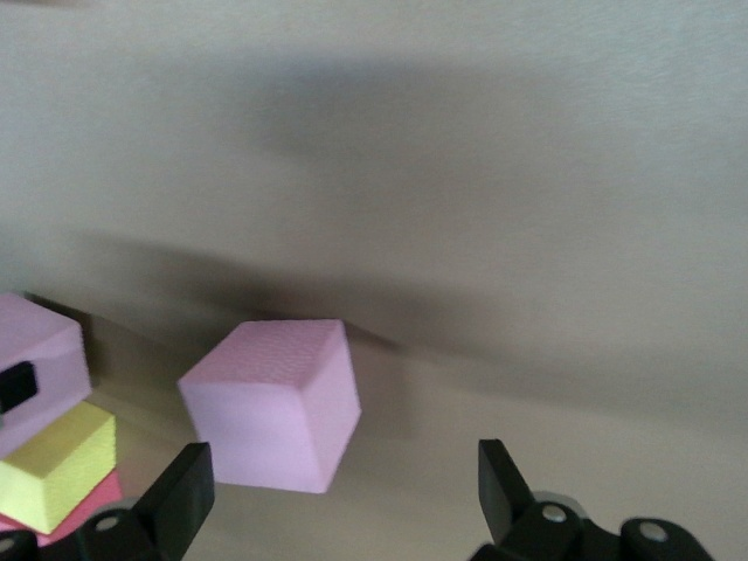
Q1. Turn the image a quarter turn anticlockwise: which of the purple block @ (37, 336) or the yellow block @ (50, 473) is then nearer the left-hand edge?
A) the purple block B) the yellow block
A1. A)

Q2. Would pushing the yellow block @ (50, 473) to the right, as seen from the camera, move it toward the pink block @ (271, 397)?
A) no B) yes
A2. B)

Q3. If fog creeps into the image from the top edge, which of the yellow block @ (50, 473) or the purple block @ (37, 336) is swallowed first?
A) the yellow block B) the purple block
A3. B)

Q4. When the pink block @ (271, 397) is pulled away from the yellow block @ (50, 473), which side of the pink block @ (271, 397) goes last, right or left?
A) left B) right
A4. A)

